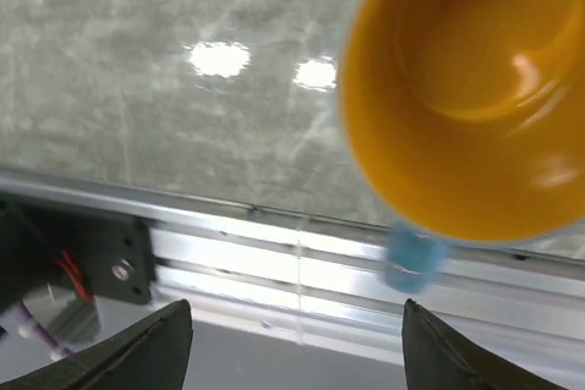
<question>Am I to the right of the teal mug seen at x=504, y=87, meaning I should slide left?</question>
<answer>No</answer>
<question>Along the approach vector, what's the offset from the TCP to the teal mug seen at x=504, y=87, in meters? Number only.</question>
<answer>0.111</answer>
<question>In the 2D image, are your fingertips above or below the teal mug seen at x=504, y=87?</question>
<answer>Below</answer>
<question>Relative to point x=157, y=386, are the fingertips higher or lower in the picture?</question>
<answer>Higher</answer>
